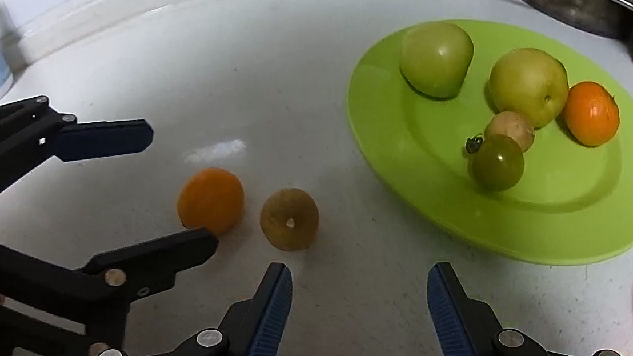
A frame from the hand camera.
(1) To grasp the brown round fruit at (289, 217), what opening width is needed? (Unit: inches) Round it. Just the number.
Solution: 1
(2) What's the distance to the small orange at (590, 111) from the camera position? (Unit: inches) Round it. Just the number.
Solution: 7
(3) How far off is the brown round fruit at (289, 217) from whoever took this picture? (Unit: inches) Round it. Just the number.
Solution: 6
